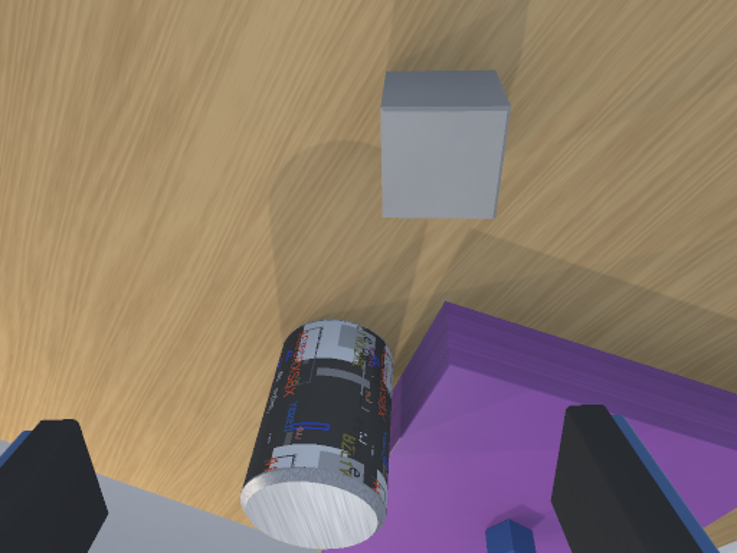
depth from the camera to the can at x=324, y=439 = 0.25 meters
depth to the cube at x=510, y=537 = 0.34 meters
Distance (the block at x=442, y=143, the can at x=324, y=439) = 0.15 meters
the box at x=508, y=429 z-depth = 0.29 meters
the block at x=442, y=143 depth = 0.20 meters
